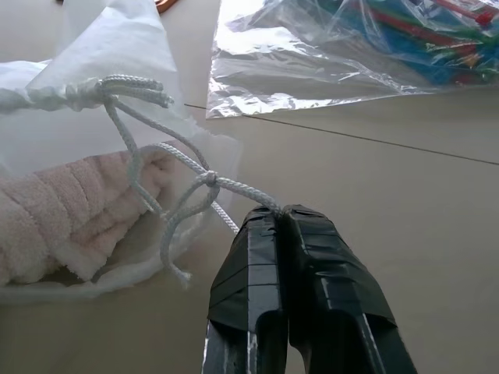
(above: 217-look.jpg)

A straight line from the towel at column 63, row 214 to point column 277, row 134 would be 12.8 cm long.
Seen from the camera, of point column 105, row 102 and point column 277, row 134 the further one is point column 277, row 134.
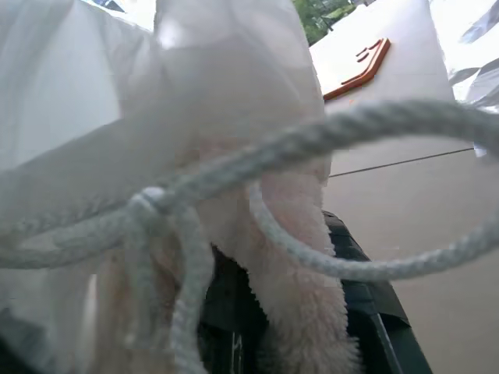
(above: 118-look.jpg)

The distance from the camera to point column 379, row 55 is 45.2 cm.
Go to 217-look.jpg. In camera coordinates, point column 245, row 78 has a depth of 24.0 cm.
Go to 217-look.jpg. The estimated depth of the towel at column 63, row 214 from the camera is 13.4 cm.
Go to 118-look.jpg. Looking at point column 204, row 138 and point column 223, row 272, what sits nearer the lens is point column 223, row 272.
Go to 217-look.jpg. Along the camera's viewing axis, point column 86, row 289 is 15.5 cm out.
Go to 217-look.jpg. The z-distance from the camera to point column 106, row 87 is 10.9 cm.
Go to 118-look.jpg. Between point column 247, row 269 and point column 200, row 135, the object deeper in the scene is point column 200, row 135.
